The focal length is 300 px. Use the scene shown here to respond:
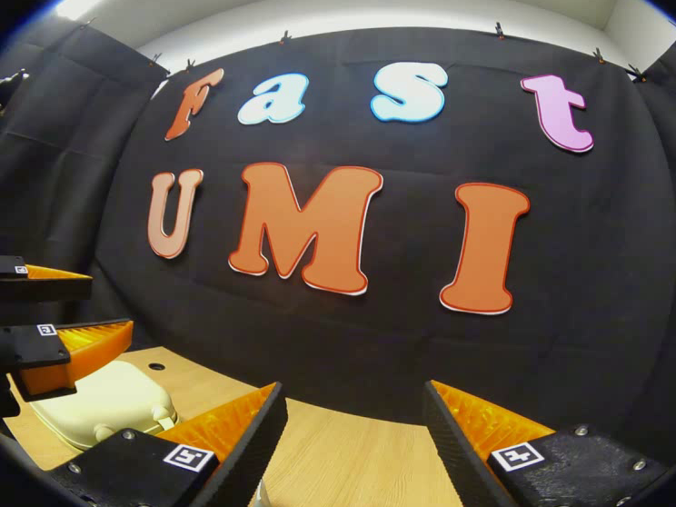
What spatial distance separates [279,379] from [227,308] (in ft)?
0.777

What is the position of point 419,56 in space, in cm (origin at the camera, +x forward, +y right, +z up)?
(52.8, 18.9, 54.7)

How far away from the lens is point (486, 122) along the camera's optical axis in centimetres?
47.0

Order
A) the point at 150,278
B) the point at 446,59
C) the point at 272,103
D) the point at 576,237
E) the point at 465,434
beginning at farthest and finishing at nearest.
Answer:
1. the point at 150,278
2. the point at 272,103
3. the point at 446,59
4. the point at 576,237
5. the point at 465,434

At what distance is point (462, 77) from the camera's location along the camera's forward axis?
0.486m

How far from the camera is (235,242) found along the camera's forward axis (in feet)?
2.166

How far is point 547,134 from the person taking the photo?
0.419 m

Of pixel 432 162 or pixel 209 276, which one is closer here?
pixel 432 162

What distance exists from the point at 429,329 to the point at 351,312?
159 mm

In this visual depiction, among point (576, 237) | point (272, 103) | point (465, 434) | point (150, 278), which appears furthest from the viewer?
point (150, 278)

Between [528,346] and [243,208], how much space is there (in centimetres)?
70.8

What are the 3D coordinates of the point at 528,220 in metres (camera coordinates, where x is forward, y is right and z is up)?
(0.447, 0.349, 0.071)

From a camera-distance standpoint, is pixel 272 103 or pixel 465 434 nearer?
pixel 465 434

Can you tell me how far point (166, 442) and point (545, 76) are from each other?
836 millimetres

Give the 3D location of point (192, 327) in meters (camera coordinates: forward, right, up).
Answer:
(0.723, -0.417, -0.236)

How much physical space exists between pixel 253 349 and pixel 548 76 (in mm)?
1039

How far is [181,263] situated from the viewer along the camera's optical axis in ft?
2.387

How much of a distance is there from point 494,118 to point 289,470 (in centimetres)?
86.0

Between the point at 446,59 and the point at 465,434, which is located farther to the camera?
the point at 446,59

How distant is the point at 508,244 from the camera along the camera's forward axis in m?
0.461

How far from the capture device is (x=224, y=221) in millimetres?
674

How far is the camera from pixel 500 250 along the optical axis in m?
0.467

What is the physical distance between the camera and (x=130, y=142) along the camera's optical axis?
91.0 centimetres
